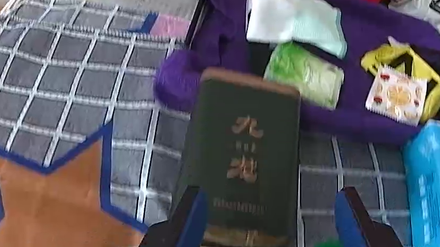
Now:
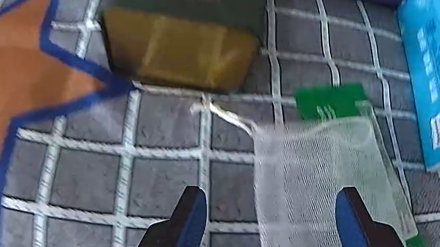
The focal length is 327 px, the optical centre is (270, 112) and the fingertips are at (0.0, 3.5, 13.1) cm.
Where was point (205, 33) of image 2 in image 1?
[250, 232]
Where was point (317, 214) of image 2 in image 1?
out of view
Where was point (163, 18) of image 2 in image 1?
[218, 227]
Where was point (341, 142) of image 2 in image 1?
out of view
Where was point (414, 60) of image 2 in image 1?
[414, 201]
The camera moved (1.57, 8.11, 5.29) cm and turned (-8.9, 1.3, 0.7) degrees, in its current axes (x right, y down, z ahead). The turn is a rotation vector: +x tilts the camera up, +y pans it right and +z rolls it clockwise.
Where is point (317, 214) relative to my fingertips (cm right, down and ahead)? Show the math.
Match in image 1: out of view, so can't triangulate
Depth by eye ≈ 17.7 cm
Right of the camera ≈ 2.6 cm
Down from the camera ≈ 5.8 cm
Offset = (right, down, depth) - fingertips = (2.6, 5.8, 17.7) - (0.0, 3.5, 13.1) = (2.6, 2.3, 4.6) cm
Is that point where the fingertips would close? no
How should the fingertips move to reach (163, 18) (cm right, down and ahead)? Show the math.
Match in image 1: (218, 227)
Lens distortion: too large to triangulate
Depth by eye ≈ 13.5 cm
Right of the camera ≈ -4.8 cm
Down from the camera ≈ -4.2 cm
Offset = (right, down, depth) - fingertips = (-4.8, -4.2, 13.5) - (0.0, 3.5, 13.1) = (-4.8, -7.7, 0.4) cm
Is that point where the fingertips would close? no
